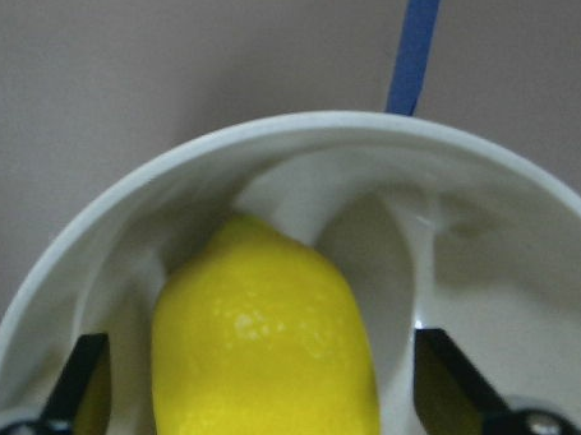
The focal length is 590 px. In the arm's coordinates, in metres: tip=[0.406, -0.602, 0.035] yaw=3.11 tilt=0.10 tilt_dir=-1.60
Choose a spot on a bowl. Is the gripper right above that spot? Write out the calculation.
Bowl: at (448, 234)
Going straight down, the gripper lands at: (258, 354)
Offset right in the picture ≈ 0.062 m
Offset up in the picture ≈ 0.027 m
Picture right, in the arm's axes = (cos(yaw), sin(yaw)) = (cos(3.11), sin(3.11)) = (-1.000, 0.032)
Picture up, in the arm's axes = (-sin(yaw), cos(yaw)) = (-0.032, -1.000)
Move = offset right · picture right + offset up · picture up = 0.062 · (-1.000, 0.032) + 0.027 · (-0.032, -1.000) = (-0.063, -0.025) m
Goal = tip + move = (0.406, -0.602) + (-0.063, -0.025) = (0.343, -0.627) m
Distance to move = √((-0.063)² + (-0.025)²) = 0.068 m
Lined up (within 0.02 m)? 0.068 ≥ 0.02, so no
